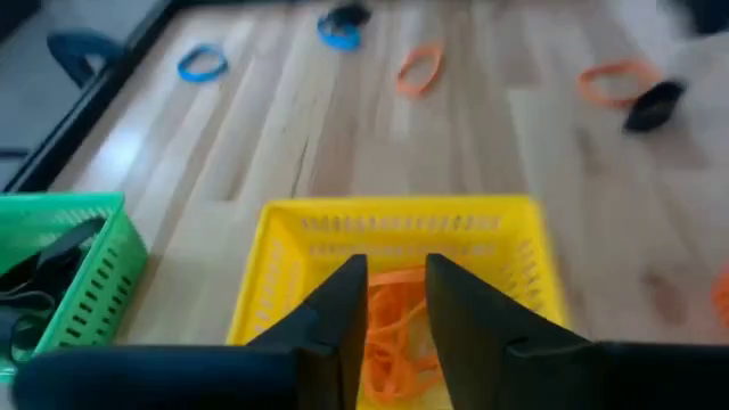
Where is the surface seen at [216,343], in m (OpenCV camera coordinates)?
(-0.093, 0.084, 0.228)

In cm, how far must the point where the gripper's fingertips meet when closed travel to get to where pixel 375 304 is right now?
10.0

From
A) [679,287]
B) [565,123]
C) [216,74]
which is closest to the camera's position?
[679,287]

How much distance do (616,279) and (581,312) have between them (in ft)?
0.110

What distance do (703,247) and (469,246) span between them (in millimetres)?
148

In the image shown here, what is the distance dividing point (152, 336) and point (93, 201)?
0.310ft

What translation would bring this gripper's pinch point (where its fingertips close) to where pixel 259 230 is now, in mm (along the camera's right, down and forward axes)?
(-70, -7, 94)

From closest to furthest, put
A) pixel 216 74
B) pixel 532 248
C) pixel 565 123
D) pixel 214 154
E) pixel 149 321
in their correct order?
pixel 532 248, pixel 149 321, pixel 565 123, pixel 214 154, pixel 216 74

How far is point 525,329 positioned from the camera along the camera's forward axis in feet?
0.205

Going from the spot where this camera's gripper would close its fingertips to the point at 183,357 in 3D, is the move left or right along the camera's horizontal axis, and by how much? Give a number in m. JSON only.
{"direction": "left", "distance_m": 0.027}

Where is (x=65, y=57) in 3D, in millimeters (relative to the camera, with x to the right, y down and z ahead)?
(-353, -176, 427)

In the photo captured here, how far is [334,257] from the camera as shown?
0.243 meters

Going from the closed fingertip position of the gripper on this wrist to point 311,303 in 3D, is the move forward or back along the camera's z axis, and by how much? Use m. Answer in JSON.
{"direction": "back", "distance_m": 0.037}

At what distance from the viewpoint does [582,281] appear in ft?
0.738

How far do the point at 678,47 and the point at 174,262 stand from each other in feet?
1.575

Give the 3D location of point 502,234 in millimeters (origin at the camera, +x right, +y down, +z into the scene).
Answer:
(79, 15, 214)

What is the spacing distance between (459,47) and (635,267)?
0.878 ft

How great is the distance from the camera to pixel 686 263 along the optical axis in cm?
22.4

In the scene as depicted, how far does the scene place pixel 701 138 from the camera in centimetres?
27.9

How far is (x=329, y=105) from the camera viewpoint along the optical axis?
0.353m

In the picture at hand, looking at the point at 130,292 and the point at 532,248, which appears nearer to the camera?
the point at 532,248

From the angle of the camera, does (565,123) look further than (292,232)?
Yes

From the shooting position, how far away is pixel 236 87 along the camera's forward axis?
1.272 ft

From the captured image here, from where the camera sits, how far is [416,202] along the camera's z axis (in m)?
0.203

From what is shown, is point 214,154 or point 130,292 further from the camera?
point 214,154

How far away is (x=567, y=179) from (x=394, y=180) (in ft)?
0.420

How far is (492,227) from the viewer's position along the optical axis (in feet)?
0.695
